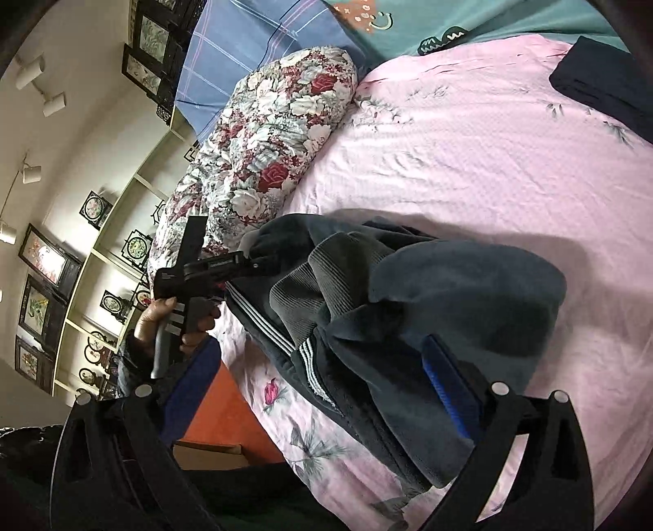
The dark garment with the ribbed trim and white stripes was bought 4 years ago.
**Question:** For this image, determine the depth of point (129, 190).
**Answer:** roughly 1803 millimeters

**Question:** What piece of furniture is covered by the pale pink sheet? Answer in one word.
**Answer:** Bed

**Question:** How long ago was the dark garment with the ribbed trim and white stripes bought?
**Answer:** It was bought 4 years ago.

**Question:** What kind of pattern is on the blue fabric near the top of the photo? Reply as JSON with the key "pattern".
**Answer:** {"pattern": "plaid"}

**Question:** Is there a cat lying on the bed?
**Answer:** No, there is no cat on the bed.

